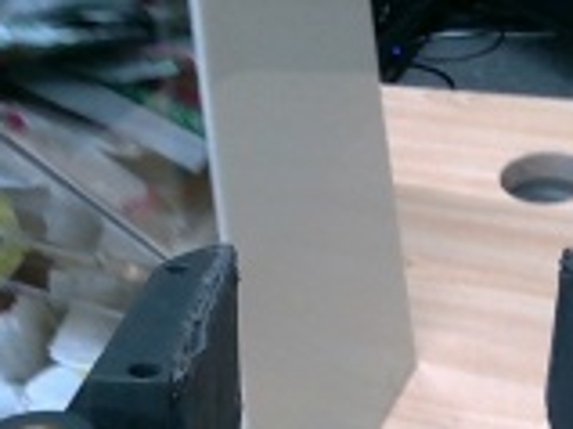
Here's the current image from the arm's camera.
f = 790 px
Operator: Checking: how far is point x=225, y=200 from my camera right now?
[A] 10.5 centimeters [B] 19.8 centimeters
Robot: [B] 19.8 centimeters
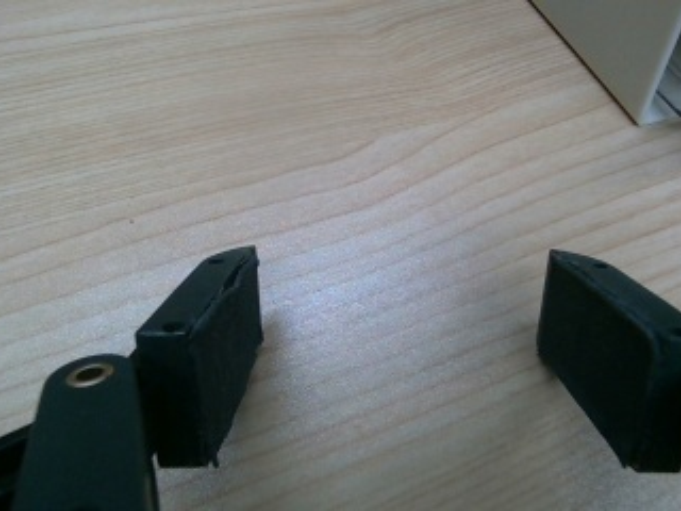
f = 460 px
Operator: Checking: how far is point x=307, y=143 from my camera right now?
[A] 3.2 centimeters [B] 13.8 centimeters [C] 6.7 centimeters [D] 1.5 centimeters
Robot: [B] 13.8 centimeters
